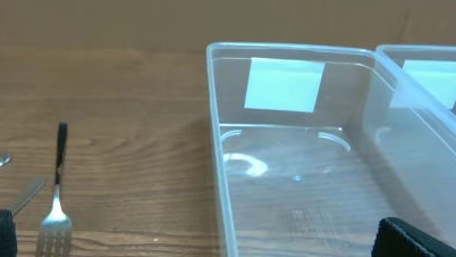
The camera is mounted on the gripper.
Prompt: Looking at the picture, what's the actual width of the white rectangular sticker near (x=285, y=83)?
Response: 8.1 centimetres.

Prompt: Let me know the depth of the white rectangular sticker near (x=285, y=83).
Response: 40.9 centimetres.

